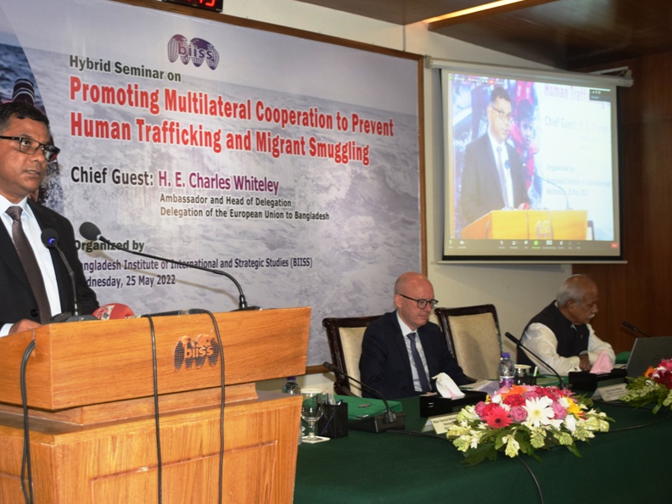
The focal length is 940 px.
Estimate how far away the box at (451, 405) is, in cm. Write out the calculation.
Opposite edges: (419, 407), (485, 400)
Actual size across the view ≈ 23.8 cm
Size in the image = √((485 - 419)² + (407 - 400)²) = 66 px
Distance = focal length · actual size / size in the image = 940 · 23.8 / 66 = 339.0 cm
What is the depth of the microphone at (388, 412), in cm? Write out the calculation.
Opposite edges: (328, 362), (379, 432)
Actual size across the view ≈ 29.6 cm
Size in the image = √((379 - 328)² + (432 - 362)²) = 87 px
Distance = focal length · actual size / size in the image = 940 · 29.6 / 87 = 319.8 cm
